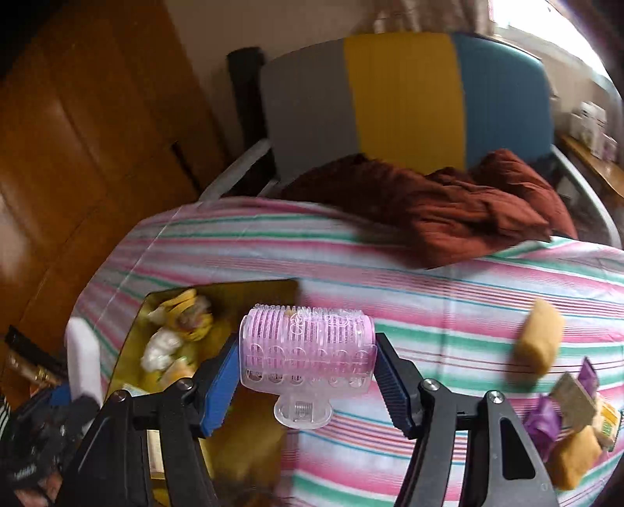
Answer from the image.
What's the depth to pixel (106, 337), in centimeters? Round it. 37 cm
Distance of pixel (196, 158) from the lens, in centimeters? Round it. 109 cm
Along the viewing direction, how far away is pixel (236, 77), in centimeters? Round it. 78 cm
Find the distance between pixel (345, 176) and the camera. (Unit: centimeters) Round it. 41 cm
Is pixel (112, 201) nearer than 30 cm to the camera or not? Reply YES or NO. NO
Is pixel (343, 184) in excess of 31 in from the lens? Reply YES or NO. NO
